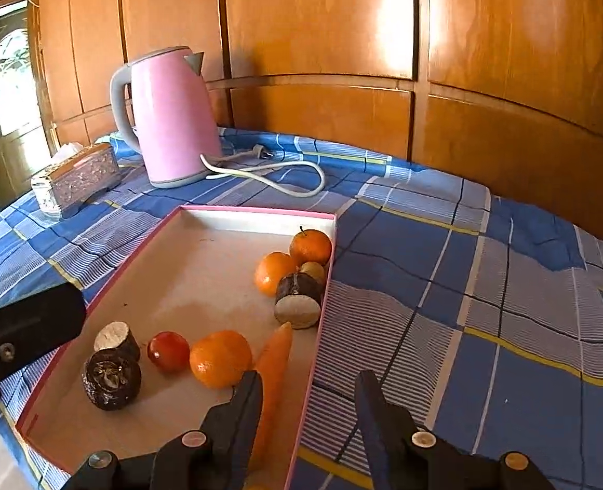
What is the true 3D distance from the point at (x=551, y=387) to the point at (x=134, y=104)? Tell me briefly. Looks like 0.662 meters.
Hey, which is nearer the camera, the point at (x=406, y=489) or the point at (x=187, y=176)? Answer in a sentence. That's the point at (x=406, y=489).
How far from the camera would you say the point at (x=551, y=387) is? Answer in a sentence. I'd say 0.178 meters.
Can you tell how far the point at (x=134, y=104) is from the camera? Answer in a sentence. I'd estimate 0.458 meters.
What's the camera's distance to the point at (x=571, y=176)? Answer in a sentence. It's 0.362 meters away.
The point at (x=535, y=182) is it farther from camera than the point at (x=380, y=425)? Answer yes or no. Yes
